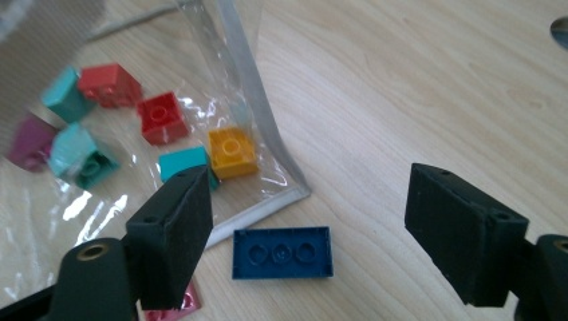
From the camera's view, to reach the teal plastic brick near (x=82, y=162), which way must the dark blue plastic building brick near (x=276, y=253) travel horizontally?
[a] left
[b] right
[a] left
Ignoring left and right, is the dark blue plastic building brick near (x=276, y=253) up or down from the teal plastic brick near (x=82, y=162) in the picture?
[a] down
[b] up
[a] down
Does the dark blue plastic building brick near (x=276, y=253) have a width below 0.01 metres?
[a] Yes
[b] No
[b] No
